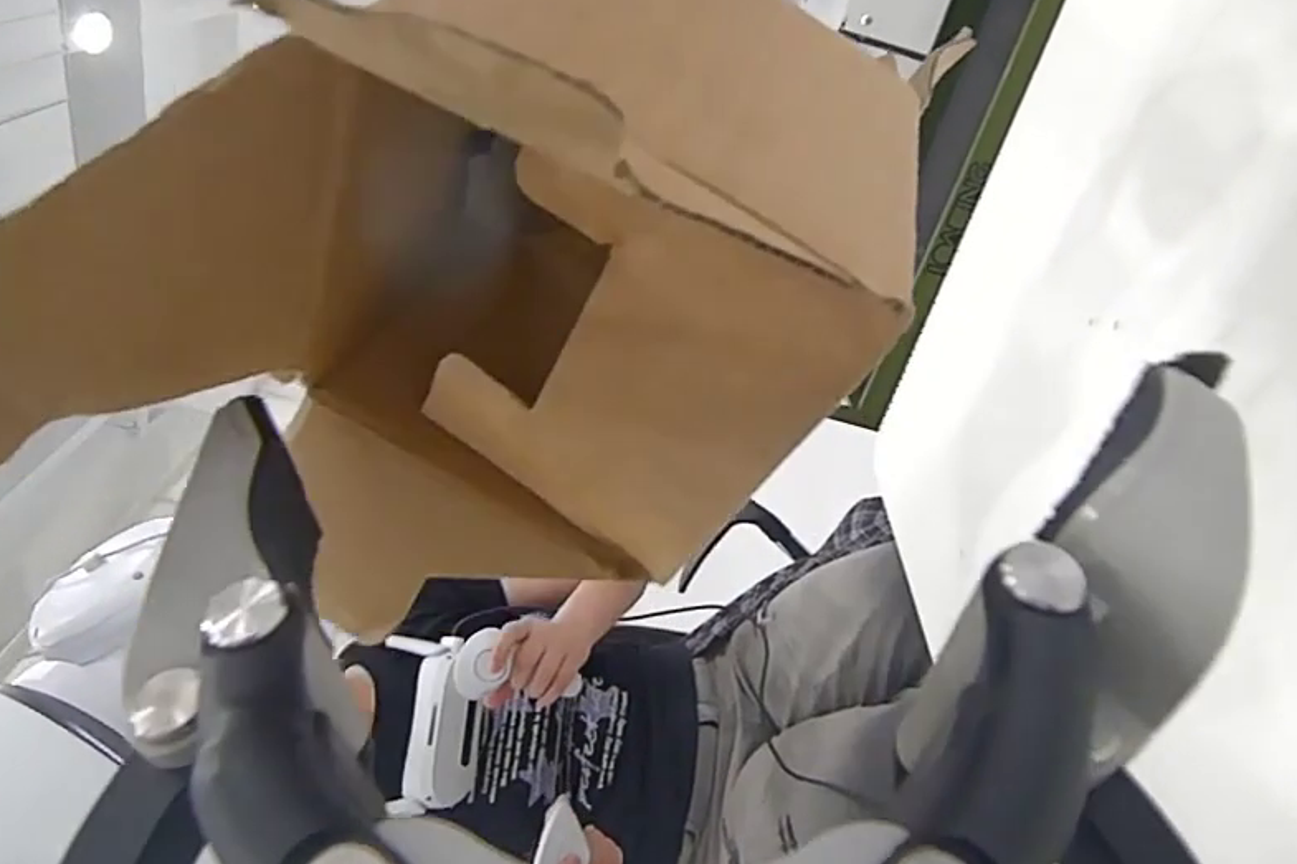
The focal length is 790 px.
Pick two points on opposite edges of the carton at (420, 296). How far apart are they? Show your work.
Real size ≈ 10.6 cm
Endpoints: (230, 69), (655, 577)
Apparent size = √((655 - 230)² + (577 - 69)²) = 662 px
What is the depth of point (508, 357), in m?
0.165
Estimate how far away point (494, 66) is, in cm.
9.5
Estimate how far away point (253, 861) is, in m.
0.059
